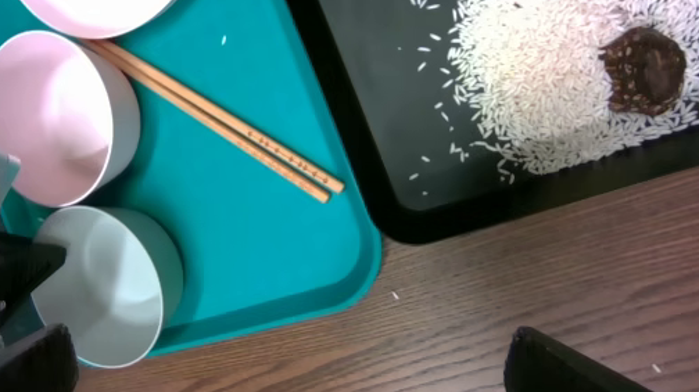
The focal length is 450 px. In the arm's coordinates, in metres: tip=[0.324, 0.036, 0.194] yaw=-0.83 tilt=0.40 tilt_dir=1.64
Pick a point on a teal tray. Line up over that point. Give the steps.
Teal tray: at (282, 251)
Where the gripper would land: (391, 187)
Gap right in the picture: about -0.073 m
Gap up in the picture: about -0.050 m
Picture right, in the arm's axes = (cos(yaw), sin(yaw)) = (cos(-0.83), sin(-0.83)) = (0.675, -0.738)
Picture up, in the arm's axes = (-sin(yaw), cos(yaw)) = (0.738, 0.675)
Move = gap right * picture right + gap up * picture up = -0.073 * (0.675, -0.738) + (-0.050) * (0.738, 0.675) = (-0.086, 0.020) m
New position = tip + move = (0.324, 0.036) + (-0.086, 0.020) = (0.238, 0.056) m
Length of the move = sqrt((-0.086)^2 + 0.020^2) = 0.088 m
Lined up before moving (within 0.02 m)? 0.088 >= 0.02, so no
